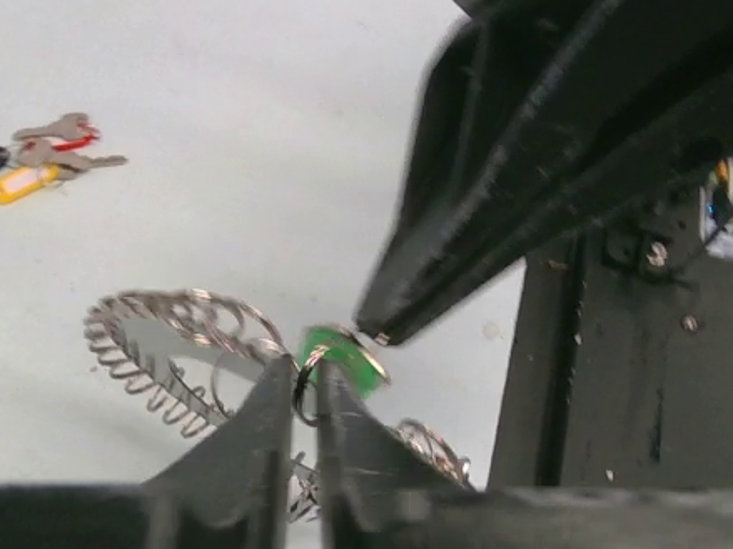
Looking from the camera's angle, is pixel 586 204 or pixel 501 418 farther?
pixel 501 418

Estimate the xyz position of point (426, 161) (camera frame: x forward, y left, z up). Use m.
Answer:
(0.170, -0.015, 0.029)

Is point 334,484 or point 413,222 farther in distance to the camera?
point 413,222

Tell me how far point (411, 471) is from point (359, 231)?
1.256ft

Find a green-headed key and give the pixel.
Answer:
[334, 349]

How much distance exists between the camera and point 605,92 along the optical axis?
13.3 centimetres

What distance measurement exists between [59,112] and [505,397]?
376 millimetres

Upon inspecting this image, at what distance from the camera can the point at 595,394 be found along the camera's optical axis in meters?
0.43

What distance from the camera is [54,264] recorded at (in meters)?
0.41

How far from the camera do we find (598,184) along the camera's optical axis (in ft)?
0.46

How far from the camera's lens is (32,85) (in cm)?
47.4

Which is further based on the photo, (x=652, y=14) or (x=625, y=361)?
(x=625, y=361)

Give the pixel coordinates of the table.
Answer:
[27, 159]

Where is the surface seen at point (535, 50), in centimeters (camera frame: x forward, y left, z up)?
(15.5, -3.8, 5.1)

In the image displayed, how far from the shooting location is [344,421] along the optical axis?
105 millimetres

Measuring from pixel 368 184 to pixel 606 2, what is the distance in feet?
1.20

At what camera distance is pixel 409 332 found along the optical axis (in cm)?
16.4

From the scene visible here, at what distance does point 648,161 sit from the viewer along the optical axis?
138 mm

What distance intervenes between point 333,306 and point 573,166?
30.1 centimetres
